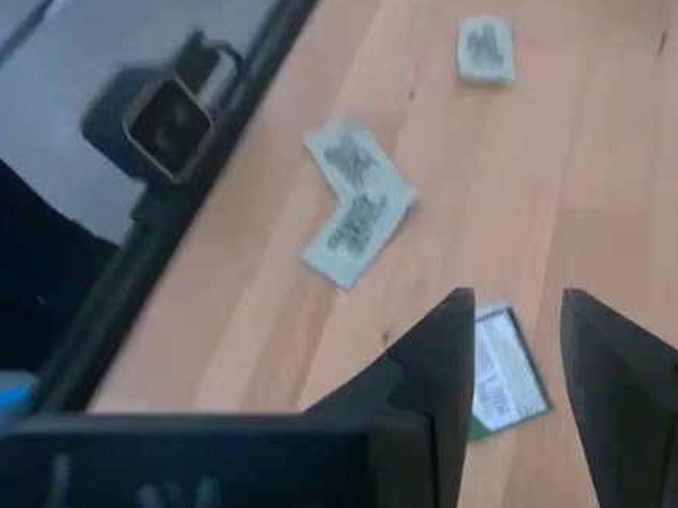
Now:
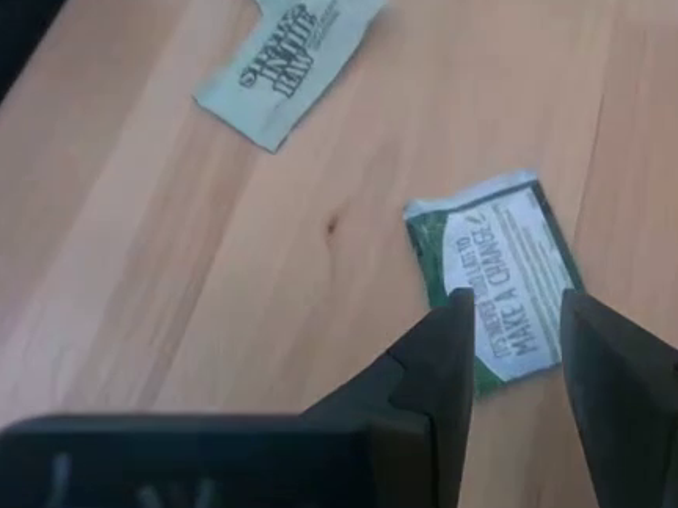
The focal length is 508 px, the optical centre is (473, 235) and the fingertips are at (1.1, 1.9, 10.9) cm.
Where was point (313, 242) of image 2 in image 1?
[374, 347]
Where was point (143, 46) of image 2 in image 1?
[264, 221]
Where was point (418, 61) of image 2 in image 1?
[437, 233]
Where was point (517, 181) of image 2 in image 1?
[498, 307]
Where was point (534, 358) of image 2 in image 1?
[510, 416]
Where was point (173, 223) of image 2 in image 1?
[286, 338]
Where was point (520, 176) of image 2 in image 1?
[500, 304]
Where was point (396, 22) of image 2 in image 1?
[423, 208]
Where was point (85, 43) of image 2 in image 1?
[226, 220]
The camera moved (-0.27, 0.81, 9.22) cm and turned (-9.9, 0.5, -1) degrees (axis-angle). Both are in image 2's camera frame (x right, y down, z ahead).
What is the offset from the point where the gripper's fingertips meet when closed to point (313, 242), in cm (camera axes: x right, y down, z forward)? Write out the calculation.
Match in image 1: (374, 347)
Lens distortion: small
With the camera's turn undone = (374, 347) rotated by (9.9, -0.5, 1) degrees = (370, 256)
Parallax in x = 370 − 313 = 57 px
Pixels from centre = 370 − 473 = -103 px
Depth = (focal length × move right − pixels from centre × move ahead) ÷ parallax = (508 × (-0.27) − (-103) × 9.22) ÷ 57 = (-137.16 − (-949.66)) ÷ 57 = 812.5 ÷ 57 = 14.3 cm
Right of the camera = (x − centre x) × depth ÷ focal length = (313 − 473) × 14.3 ÷ 508 = -4.5 cm
Down from the camera = (y − centre y) × depth ÷ focal length = (242 − 235) × 14.3 ÷ 508 = 0.2 cm
Offset = (right, down, depth) − fingertips = (-4.5, 0.2, 14.3) − (1.1, 1.9, 10.9) = (-5.6, -1.7, 3.4) cm
Between the fingers? no
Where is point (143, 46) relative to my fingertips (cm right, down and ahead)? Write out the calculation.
Match in image 1: (264, 221)
Lens distortion: small
With the camera's turn undone = (264, 221) rotated by (9.9, -0.5, 1) degrees = (255, 128)
Parallax in x = 255 − 143 = 112 px
Pixels from centre = 255 − 473 = -218 px
Depth = (focal length × move right − pixels from centre × move ahead) ÷ parallax = (508 × (-0.27) − (-218) × 9.22) ÷ 112 = (-137.16 − (-2009.96)) ÷ 112 = 1872.8 ÷ 112 = 16.7 cm
Right of the camera ≈ -11.0 cm
Down from the camera ≈ -6.3 cm
Offset = (right, down, depth) − fingertips = (-11.0, -6.3, 16.7) − (1.1, 1.9, 10.9) = (-12.1, -8.2, 5.8) cm
Between the fingers? no
